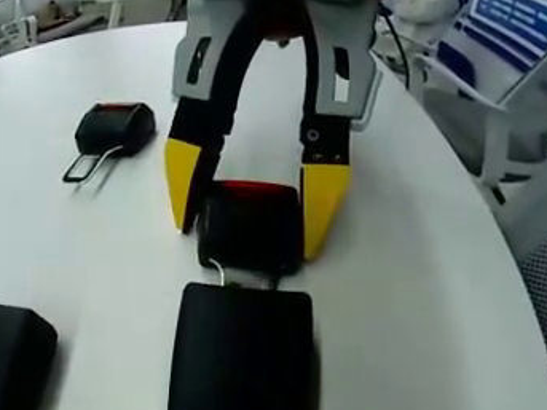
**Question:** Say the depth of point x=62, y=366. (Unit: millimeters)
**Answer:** ~114 mm.

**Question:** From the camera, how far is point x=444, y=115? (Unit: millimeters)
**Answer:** ~983 mm.

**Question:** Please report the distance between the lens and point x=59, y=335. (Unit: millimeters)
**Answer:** ~124 mm.

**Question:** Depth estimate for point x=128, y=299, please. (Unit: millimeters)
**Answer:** ~144 mm.

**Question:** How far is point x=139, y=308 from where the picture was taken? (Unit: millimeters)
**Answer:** ~141 mm.

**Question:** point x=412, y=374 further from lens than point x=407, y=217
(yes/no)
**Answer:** No.

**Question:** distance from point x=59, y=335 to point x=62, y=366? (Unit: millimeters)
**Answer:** ~16 mm.

